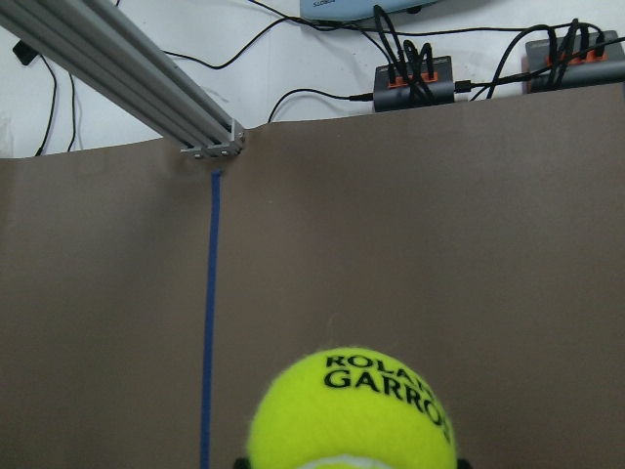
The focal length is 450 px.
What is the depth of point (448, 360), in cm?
38.9
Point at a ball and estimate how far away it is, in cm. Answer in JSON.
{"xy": [348, 407], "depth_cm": 13.5}
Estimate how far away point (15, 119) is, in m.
0.782
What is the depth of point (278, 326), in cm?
44.2
